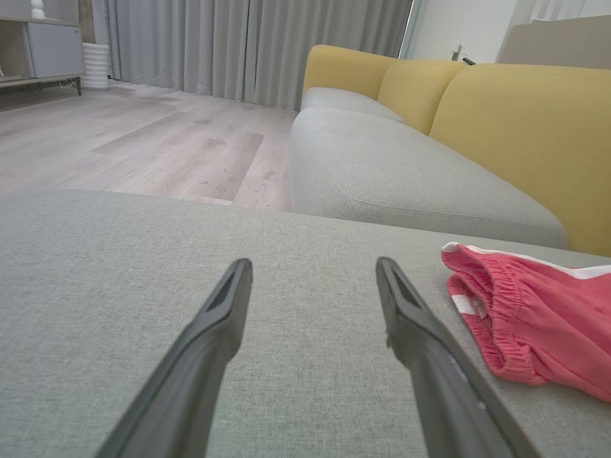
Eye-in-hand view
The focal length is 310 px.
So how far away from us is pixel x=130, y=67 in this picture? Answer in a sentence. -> Seen from the camera, pixel x=130, y=67 lies at a depth of 324.4cm.
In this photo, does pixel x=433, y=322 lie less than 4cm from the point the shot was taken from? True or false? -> False
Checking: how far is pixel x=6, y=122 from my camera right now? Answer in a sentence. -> Pixel x=6, y=122 sits 161.9cm from the camera.
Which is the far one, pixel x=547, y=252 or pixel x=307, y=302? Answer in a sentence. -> Given pixel x=547, y=252 and pixel x=307, y=302, the farther one from the lens is pixel x=547, y=252.
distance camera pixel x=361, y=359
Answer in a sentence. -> Pixel x=361, y=359 has a depth from the camera of 19.5cm.
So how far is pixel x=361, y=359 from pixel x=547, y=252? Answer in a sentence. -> Taking depth into account, pixel x=361, y=359 and pixel x=547, y=252 are 38.8cm apart.
